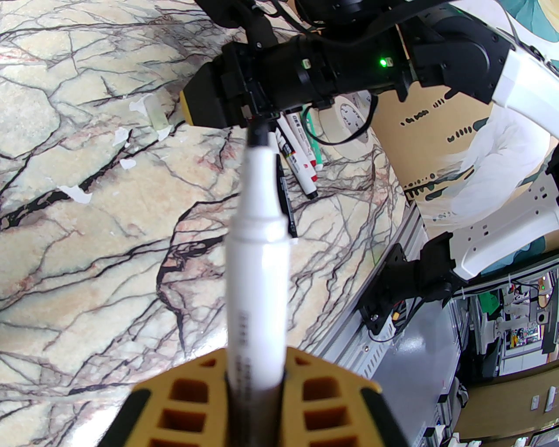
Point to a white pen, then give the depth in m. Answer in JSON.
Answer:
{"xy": [257, 244], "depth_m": 0.058}

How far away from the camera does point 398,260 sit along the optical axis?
48.2 cm

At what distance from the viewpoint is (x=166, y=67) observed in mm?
305

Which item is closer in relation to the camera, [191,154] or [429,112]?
[191,154]

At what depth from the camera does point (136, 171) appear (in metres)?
0.249

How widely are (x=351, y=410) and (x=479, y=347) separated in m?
1.414

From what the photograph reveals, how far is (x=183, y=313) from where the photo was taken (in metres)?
0.238

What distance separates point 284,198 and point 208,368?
0.278 m

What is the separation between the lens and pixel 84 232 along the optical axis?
20.5 cm

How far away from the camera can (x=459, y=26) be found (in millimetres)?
113

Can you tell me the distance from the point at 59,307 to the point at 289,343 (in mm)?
234

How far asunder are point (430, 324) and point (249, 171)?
0.696m

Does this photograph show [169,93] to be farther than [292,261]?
No

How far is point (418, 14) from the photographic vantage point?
0.417 feet

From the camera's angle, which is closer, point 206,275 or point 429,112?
point 206,275

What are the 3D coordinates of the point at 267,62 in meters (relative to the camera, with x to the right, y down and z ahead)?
(0.010, -0.116, 0.200)

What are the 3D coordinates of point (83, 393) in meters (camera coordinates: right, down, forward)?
(-0.133, 0.139, 0.160)

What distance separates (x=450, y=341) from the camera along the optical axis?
63.7 cm
